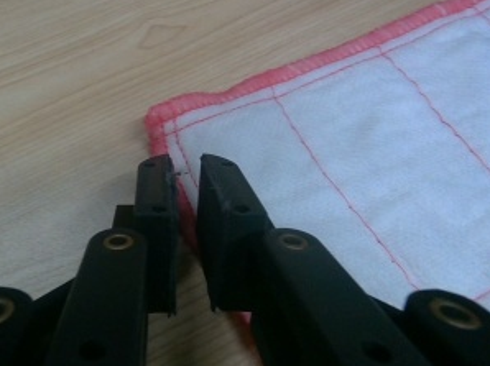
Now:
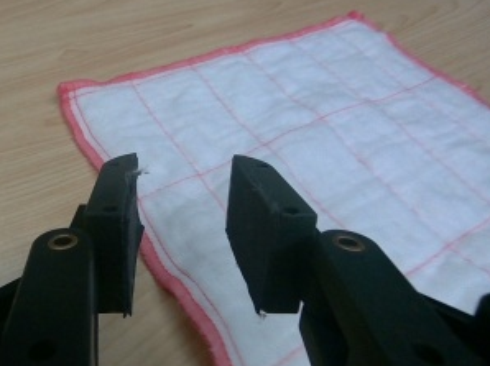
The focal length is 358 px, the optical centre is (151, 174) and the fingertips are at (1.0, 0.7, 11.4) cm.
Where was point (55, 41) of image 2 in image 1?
[130, 10]
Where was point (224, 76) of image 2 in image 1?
[449, 70]
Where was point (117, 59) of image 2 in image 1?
[241, 43]
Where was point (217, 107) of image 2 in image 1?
[450, 145]
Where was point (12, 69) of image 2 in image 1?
[66, 74]
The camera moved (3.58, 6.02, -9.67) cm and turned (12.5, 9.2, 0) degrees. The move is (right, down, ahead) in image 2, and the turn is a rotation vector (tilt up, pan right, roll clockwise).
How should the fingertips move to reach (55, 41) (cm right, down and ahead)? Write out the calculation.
In image 1: (130, 10)
Lens distortion: small
Without the rotation = (130, 10) rotated by (-12.5, -9.2, 0) degrees = (75, 95)
Shift in y = 95 - 41 = 54 px
Pixels from centre = 95 - 174 = -79 px
Depth = (focal length * move down - pixels from centre * move ahead) / shift = (358 * 6.02 - (-79) * (-9.67)) / 54 = (2155.16 - 763.93) / 54 = 1391.23 / 54 = 25.8 cm
Right of the camera = (x - centre x) * depth / focal length = (55 - 151) * 25.8 / 358 = -6.9 cm
Down from the camera = (y - centre y) * depth / focal length = (41 - 174) * 25.8 / 358 = -9.6 cm
Offset = (right, down, depth) - fingertips = (-6.9, -9.6, 25.8) - (1.0, 0.7, 11.4) = (-7.9, -10.3, 14.4) cm
Between the fingers? no
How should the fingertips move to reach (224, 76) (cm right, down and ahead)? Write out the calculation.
In image 1: (449, 70)
Lens distortion: small
Without the rotation = (449, 70) rotated by (-12.5, -9.2, 0) degrees = (354, 157)
Shift in x = 354 - 224 = 130 px
Pixels from centre = 354 - 151 = 203 px
Depth = (focal length * move right - pixels from centre * move ahead) / shift = (358 * 3.58 - 203 * (-9.67)) / 130 = (1281.64 - (-1963.01)) / 130 = 3244.65 / 130 = 25.0 cm
Right of the camera = (x - centre x) * depth / focal length = (224 - 151) * 25.0 / 358 = 5.1 cm
Down from the camera = (y - centre y) * depth / focal length = (76 - 174) * 25.0 / 358 = -6.8 cm
Offset = (right, down, depth) - fingertips = (5.1, -6.8, 25.0) - (1.0, 0.7, 11.4) = (4.1, -7.5, 13.6) cm
Between the fingers? no
